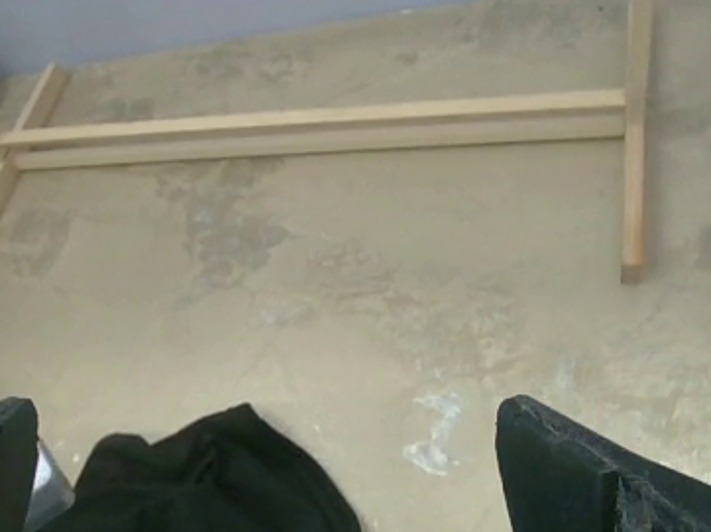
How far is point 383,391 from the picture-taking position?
54.0 centimetres

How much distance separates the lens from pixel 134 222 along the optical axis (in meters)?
0.700

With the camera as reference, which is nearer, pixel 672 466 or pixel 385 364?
pixel 672 466

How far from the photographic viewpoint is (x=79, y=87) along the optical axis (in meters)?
0.850

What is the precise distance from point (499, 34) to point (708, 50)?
0.555 feet

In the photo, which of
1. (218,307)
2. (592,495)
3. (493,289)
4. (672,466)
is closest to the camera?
(592,495)

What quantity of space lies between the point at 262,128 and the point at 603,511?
23.86 inches

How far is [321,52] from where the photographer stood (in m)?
0.774

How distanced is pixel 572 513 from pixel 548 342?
1.409 feet

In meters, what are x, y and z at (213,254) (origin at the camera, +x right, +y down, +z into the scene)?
(-0.122, -0.010, 0.653)

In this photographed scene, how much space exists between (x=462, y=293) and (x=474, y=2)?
326 mm

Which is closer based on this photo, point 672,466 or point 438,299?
point 672,466

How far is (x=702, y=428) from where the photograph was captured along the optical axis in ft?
1.563

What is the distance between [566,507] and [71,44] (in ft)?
2.856

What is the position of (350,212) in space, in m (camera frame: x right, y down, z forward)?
(-0.005, -0.043, 0.642)

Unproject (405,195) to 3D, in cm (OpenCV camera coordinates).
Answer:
(3.9, -5.6, 63.8)

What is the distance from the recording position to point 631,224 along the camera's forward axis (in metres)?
0.543

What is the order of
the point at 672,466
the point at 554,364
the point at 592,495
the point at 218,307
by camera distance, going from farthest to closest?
the point at 218,307, the point at 554,364, the point at 672,466, the point at 592,495

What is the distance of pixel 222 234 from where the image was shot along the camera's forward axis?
66.4 cm

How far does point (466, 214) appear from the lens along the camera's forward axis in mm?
611

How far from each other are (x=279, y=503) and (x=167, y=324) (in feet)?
0.649

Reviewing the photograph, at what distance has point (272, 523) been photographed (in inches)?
18.71

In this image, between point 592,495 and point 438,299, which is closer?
point 592,495
